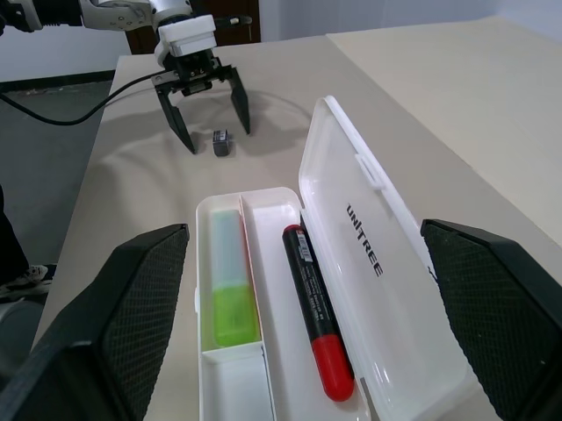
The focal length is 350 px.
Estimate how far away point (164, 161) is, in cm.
35.3
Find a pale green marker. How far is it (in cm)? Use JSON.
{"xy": [234, 311], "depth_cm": 21.7}
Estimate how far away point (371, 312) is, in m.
0.193
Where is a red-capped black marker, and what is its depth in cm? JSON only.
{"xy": [328, 350], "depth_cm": 19.7}
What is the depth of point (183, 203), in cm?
30.6
